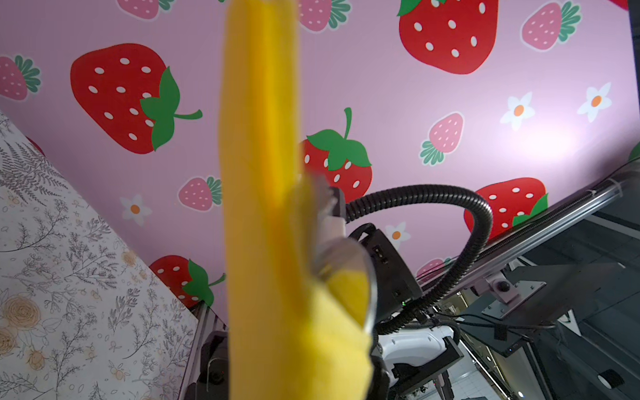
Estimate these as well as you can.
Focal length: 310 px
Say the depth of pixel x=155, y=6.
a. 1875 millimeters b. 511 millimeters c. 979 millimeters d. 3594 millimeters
b
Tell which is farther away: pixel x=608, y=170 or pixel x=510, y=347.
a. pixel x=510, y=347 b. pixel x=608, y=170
b
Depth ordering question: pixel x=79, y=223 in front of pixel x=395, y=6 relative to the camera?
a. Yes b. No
a
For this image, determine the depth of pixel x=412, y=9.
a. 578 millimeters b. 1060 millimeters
a
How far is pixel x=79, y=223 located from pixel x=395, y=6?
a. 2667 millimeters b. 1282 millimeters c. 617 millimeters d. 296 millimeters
c
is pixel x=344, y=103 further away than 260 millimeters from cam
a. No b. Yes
b
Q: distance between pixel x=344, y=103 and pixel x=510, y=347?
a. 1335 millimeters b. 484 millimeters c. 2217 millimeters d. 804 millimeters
b
